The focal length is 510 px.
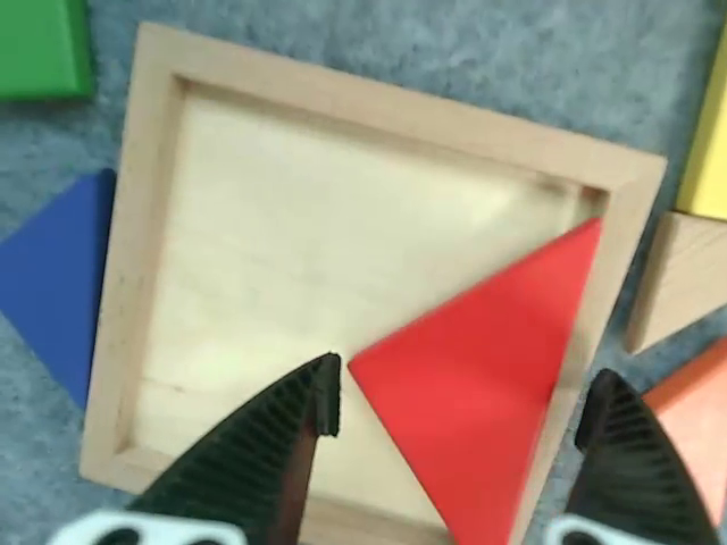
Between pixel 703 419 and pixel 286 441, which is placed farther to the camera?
pixel 703 419

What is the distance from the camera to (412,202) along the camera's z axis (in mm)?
120

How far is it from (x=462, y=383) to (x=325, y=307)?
3.8cm

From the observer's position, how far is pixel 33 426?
14.8 cm

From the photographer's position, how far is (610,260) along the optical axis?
11.4 centimetres

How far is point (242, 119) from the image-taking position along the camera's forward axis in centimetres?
11.7

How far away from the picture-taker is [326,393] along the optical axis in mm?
106

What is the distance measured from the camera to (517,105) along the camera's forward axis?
0.117 meters

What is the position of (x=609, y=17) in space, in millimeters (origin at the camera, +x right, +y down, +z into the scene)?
(50, -55, 111)

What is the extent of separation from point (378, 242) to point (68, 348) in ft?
0.277

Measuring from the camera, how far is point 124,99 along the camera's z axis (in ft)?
0.414

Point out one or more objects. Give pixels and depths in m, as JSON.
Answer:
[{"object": "green square", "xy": [39, 45], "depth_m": 0.116}, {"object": "red triangle", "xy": [490, 386], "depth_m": 0.121}]

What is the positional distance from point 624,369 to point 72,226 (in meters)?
0.140

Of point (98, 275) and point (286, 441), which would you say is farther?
point (98, 275)

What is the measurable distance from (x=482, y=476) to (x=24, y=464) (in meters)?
0.133

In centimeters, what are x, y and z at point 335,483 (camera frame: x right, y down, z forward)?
(-1.1, 5.6, 13.7)

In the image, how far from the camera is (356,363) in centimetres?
12.3

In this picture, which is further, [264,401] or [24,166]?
[24,166]
